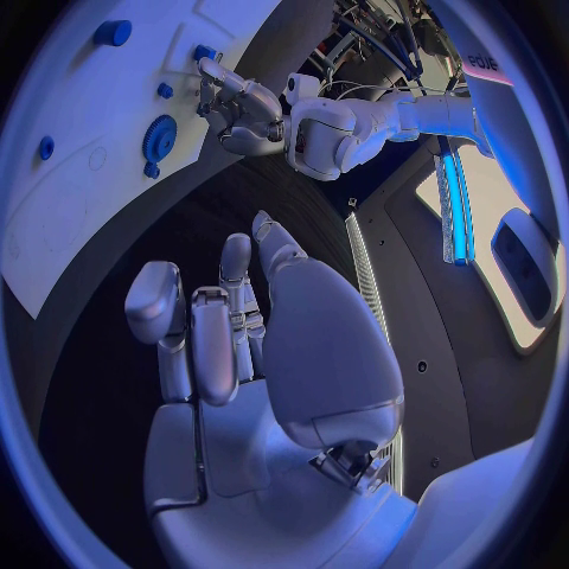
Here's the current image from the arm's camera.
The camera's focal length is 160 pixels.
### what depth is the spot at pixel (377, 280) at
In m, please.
1.74 meters

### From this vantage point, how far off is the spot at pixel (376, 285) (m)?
1.73 meters

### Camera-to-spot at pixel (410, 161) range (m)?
1.82 meters

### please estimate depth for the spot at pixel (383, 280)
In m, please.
1.66 meters

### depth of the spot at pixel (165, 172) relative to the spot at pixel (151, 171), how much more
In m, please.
0.06 meters

